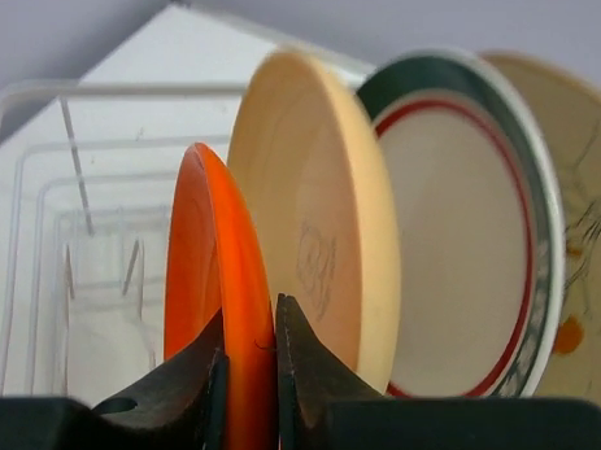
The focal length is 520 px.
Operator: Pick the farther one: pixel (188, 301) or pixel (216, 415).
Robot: pixel (188, 301)
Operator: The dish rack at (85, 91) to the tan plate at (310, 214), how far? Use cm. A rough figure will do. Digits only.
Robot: 16
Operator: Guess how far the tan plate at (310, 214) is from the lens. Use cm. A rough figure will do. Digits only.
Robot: 24
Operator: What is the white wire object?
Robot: It is a dish rack.
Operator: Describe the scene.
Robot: A dark gripper is around an orange plate standing upright beside a white wire rack. More plates stand in a row to the right, including cream and tan ones and a white one with a green and red rim. The background is a plain, pale surface with a greyish area beyond it.
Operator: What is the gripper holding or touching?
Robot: An orange plate
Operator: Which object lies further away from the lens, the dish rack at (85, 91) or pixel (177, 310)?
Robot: dish rack at (85, 91)
